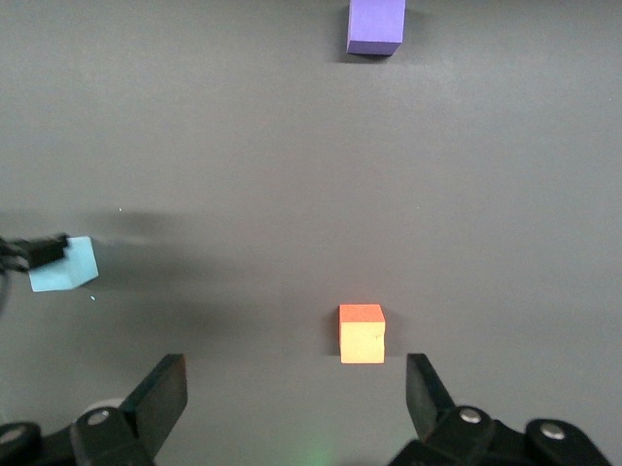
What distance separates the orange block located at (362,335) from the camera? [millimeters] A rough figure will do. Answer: About 522 millimetres.
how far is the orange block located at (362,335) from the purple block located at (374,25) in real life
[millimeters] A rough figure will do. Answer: About 394 millimetres.
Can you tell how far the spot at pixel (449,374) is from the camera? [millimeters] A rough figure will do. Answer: About 593 millimetres.
